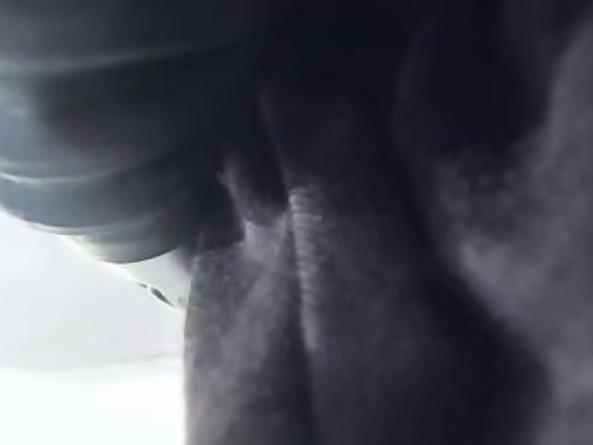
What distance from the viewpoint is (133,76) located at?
0.061 metres

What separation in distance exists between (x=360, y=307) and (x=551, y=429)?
0.021 m

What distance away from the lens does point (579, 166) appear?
0.047 metres

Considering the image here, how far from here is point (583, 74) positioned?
0.049 meters

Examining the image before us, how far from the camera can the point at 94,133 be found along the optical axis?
0.208ft

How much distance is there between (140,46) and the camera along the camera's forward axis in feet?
0.194

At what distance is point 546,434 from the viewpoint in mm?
44

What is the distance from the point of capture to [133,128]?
64 mm

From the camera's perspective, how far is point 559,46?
0.171 ft

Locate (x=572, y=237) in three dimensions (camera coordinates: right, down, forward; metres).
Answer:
(0.026, 0.001, 0.046)

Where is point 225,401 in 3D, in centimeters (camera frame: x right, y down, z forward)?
(-0.8, 2.0, 5.4)

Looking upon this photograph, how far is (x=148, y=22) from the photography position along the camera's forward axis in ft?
0.189

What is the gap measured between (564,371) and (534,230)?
0.54 inches

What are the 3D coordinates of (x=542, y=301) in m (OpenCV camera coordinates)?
(0.024, 0.008, 0.047)
